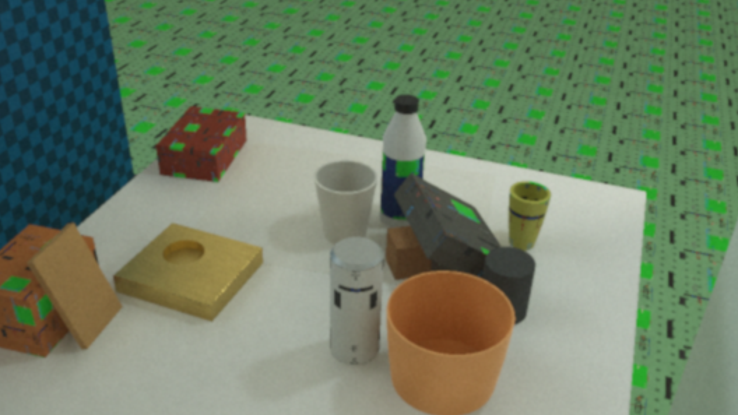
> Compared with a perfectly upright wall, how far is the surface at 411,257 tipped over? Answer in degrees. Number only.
0
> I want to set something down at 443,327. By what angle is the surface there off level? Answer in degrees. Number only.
83
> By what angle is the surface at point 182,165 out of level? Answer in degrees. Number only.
90
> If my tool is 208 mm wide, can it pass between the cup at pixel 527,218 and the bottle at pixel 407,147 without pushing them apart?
No
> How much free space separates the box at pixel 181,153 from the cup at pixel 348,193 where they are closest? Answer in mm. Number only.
179
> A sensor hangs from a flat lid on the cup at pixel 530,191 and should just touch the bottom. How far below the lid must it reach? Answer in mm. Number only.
74
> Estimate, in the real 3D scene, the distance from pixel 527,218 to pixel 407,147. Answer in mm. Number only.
174
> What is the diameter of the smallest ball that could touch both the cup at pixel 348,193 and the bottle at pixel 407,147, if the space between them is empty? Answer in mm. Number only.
16
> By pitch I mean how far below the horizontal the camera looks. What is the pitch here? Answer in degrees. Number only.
34
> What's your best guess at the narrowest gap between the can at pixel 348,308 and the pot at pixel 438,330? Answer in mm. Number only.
11
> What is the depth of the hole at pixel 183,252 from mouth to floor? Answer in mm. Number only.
12
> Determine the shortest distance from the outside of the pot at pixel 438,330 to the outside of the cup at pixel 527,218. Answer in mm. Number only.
181
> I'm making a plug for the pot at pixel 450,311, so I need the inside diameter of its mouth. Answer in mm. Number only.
122
